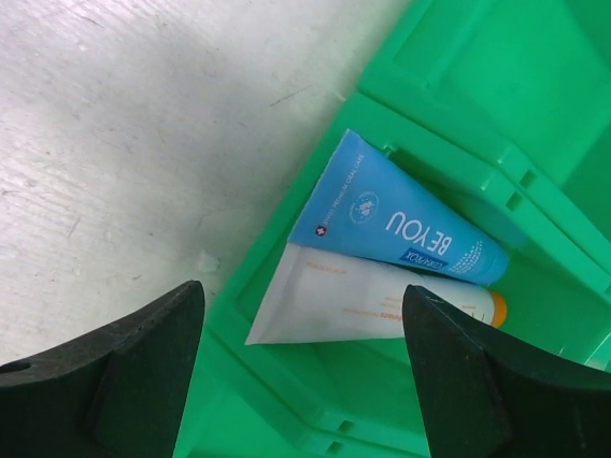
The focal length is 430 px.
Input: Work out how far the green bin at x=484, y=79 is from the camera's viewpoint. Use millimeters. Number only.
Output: 227
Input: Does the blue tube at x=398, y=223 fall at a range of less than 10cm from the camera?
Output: No.
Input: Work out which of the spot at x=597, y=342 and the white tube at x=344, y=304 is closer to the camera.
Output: white tube at x=344, y=304
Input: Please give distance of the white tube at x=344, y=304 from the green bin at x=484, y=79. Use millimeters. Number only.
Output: 145
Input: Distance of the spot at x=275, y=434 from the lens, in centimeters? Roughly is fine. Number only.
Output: 27
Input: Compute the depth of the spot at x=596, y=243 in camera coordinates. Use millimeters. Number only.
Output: 190
